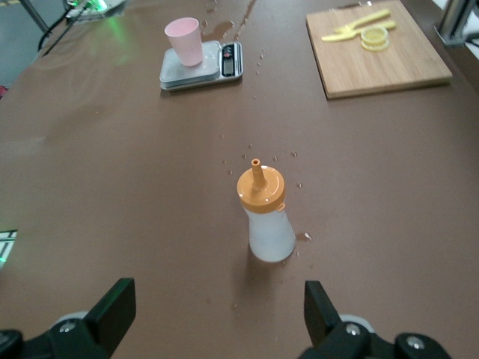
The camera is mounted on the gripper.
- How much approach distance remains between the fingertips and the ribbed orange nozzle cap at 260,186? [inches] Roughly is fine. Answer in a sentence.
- The forward offset of the ribbed orange nozzle cap at 260,186 from the gripper's fingertips along the tool axis is 5 in.
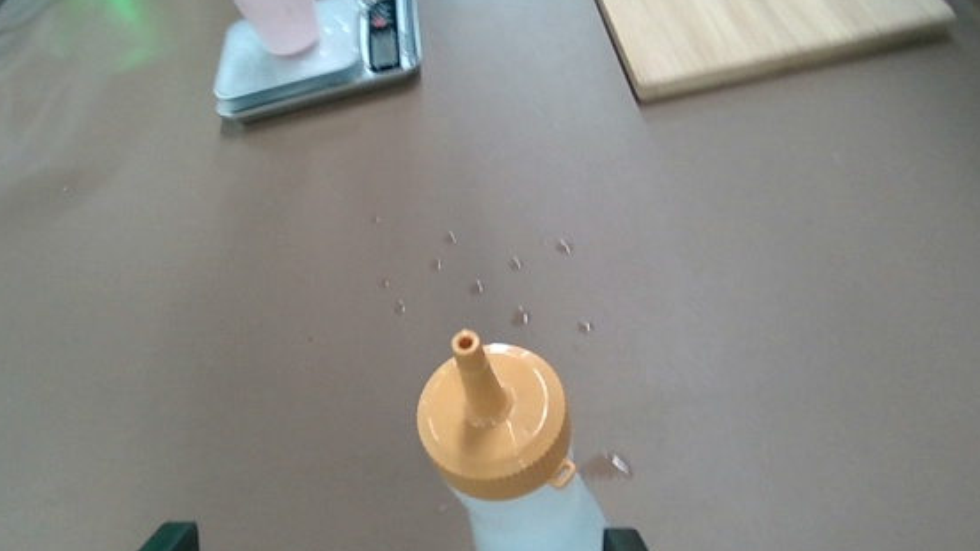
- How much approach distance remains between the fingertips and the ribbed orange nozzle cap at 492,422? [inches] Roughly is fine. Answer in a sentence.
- The forward offset of the ribbed orange nozzle cap at 492,422 from the gripper's fingertips along the tool axis is 3 in.
